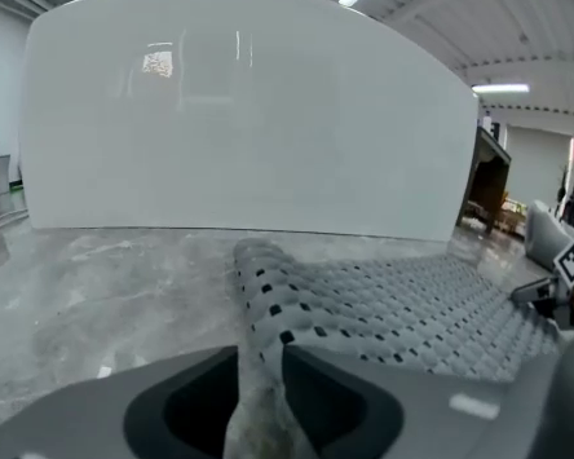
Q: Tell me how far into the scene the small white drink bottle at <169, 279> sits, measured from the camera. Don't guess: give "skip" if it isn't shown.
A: skip
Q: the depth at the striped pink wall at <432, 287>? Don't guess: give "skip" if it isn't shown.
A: skip
